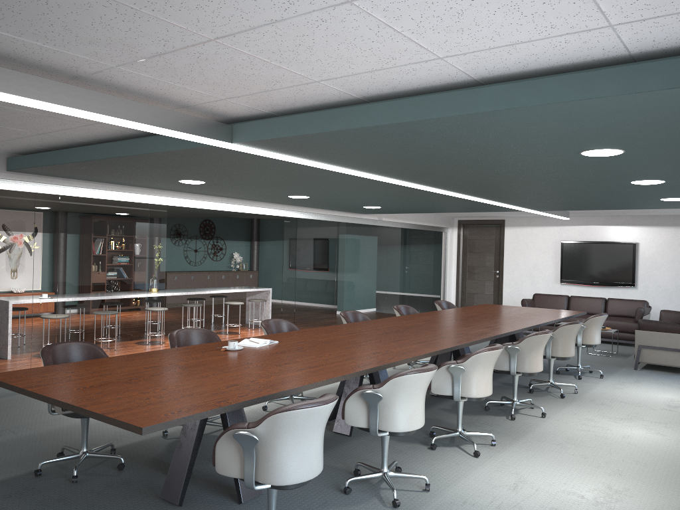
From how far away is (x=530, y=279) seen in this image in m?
11.7

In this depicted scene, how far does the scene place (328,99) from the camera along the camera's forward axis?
10.1 feet

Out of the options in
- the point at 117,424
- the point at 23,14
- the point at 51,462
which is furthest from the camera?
the point at 51,462

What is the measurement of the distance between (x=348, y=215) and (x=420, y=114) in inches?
266

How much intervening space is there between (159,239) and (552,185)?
13.9 feet

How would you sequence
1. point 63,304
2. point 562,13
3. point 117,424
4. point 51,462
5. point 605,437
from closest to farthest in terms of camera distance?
point 562,13 < point 117,424 < point 51,462 < point 605,437 < point 63,304

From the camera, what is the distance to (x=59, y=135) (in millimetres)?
4319

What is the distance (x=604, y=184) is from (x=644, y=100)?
112 inches

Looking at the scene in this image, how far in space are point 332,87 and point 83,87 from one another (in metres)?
1.17

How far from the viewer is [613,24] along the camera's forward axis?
6.50ft

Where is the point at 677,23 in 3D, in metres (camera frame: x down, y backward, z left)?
(-0.77, -1.96, -1.13)

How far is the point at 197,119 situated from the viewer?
3.32 meters

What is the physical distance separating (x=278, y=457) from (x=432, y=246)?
390 inches

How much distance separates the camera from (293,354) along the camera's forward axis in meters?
3.93

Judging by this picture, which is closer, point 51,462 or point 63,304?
point 51,462

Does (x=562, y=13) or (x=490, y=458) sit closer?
(x=562, y=13)

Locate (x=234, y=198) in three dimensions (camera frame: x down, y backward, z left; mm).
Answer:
(-713, -7392, 1321)

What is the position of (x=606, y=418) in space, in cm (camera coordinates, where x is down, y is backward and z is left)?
(144, -517, -234)

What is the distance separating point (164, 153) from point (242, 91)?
124cm

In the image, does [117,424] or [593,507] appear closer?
[117,424]

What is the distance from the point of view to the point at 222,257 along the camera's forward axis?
1524 cm

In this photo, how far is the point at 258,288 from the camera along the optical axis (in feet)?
34.5

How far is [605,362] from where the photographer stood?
798cm
